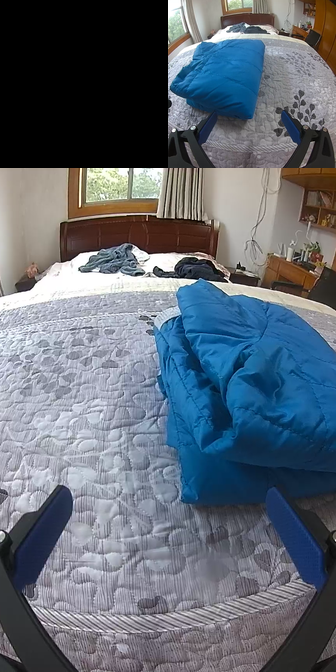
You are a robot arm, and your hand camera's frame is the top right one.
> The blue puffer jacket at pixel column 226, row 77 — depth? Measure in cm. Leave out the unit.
14.6
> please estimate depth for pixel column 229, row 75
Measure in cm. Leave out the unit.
15.0
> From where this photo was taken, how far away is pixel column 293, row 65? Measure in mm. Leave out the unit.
322
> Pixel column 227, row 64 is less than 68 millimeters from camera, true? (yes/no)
no
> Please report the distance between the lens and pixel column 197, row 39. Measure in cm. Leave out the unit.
152.7
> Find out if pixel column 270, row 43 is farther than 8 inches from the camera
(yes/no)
yes
